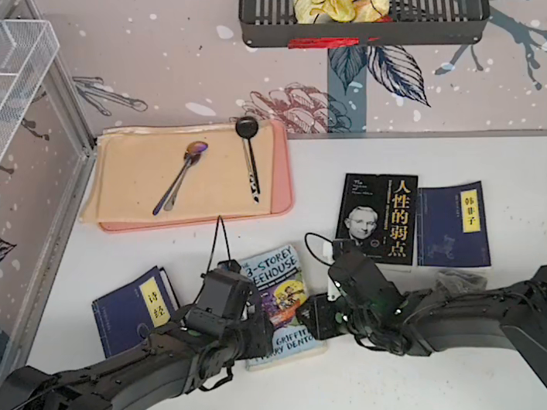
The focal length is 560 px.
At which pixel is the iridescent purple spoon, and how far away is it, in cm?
(194, 149), 120.5 cm
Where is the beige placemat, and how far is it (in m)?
(172, 172), 1.168 m
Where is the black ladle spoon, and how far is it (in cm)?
(247, 128), 123.0 cm
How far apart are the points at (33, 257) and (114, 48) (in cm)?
43.7
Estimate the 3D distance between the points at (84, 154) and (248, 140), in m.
0.377
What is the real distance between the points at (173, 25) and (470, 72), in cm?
61.2
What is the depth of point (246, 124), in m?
1.230
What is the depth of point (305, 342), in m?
0.911
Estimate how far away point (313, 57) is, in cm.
115.3
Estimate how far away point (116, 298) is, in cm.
96.2
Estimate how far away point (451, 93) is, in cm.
122.5
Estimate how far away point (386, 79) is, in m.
1.200
